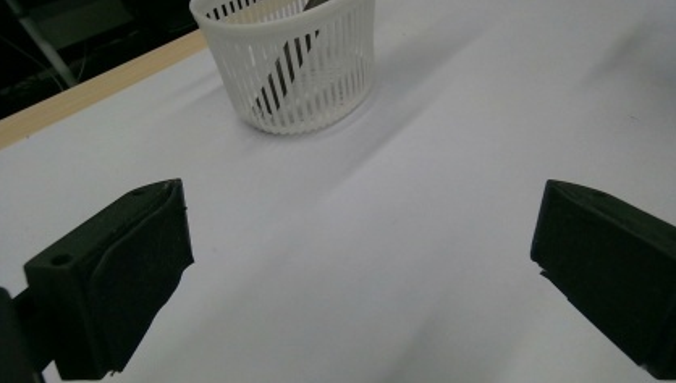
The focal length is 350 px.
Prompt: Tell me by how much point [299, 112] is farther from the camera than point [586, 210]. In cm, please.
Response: roughly 18.1 cm

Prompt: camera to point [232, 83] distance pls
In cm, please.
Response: roughly 25.1 cm

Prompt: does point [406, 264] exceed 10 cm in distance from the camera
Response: yes

